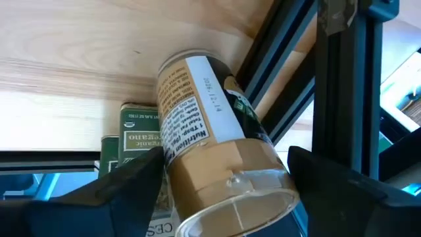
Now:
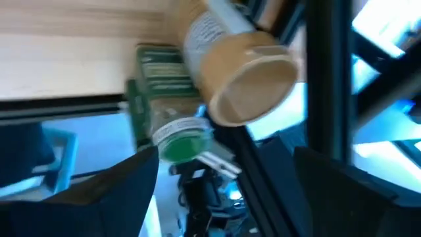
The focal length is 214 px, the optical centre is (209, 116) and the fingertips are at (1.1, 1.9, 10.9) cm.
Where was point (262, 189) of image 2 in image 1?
out of view
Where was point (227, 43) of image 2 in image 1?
[207, 157]
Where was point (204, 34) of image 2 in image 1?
[184, 128]
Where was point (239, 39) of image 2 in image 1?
[222, 152]
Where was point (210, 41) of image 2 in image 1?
[189, 140]
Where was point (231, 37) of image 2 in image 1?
[212, 146]
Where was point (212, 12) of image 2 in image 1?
[198, 99]
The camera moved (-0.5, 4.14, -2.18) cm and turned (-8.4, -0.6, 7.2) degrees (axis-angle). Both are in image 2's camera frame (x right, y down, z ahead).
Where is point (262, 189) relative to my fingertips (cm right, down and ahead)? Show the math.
In image 1: out of view, so can't triangulate
Depth by eye: about 18.7 cm
Right of the camera = (x - centre x) * depth / focal length = (262 - 209) * 18.7 / 214 = 4.6 cm
Down from the camera = (y - centre y) * depth / focal length = (189 - 116) * 18.7 / 214 = 6.4 cm
Offset = (right, down, depth) - fingertips = (4.6, 6.4, 18.7) - (1.1, 1.9, 10.9) = (3.5, 4.5, 7.8) cm
Would closing now pinch that exact spot? no
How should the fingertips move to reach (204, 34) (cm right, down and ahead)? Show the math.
In image 1: (184, 128)
Lens distortion: small
Corrected for the turn = (184, 128) rotated by (8.4, 0.6, -7.2) degrees = (186, 100)
Shift in y = 100 - 34 = 66 px
Pixels from centre = 100 - 116 = -16 px
Depth = (focal length * move down - pixels from centre * move ahead) / shift = (214 * 4.14 - (-16) * (-2.18)) / 66 = (885.96 - 34.88) / 66 = 851.08 / 66 = 12.9 cm
Right of the camera = (x - centre x) * depth / focal length = (204 - 209) * 12.9 / 214 = -0.3 cm
Down from the camera = (y - centre y) * depth / focal length = (34 - 116) * 12.9 / 214 = -4.9 cm
Offset = (right, down, depth) - fingertips = (-0.3, -4.9, 12.9) - (1.1, 1.9, 10.9) = (-1.4, -6.8, 2.0) cm
Would closing now pinch that exact spot? no
